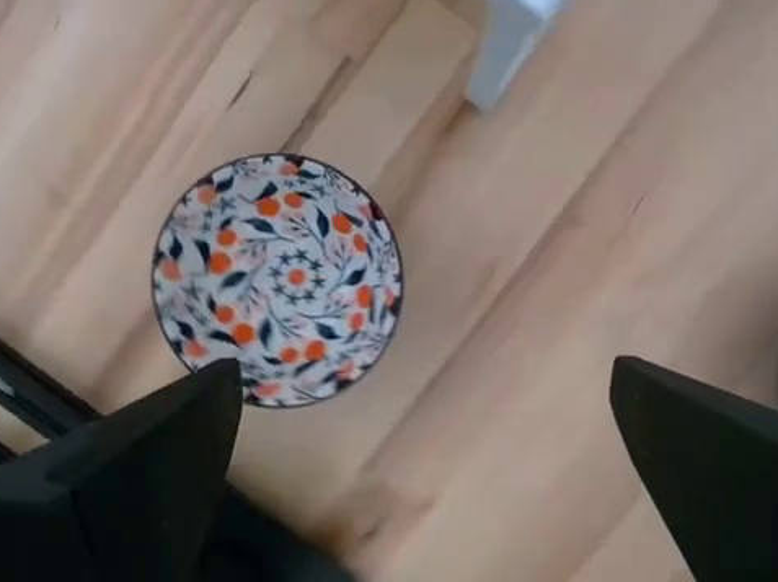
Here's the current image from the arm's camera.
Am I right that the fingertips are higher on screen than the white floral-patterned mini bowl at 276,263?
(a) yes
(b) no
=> (b)
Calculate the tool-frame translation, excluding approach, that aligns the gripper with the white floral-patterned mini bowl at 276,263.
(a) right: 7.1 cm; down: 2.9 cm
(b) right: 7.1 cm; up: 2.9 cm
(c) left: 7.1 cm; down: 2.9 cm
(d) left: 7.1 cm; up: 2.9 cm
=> (c)
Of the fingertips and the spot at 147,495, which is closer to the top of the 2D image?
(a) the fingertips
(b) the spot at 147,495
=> (a)
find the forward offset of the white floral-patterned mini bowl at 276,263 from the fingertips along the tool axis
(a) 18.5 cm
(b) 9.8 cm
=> (a)
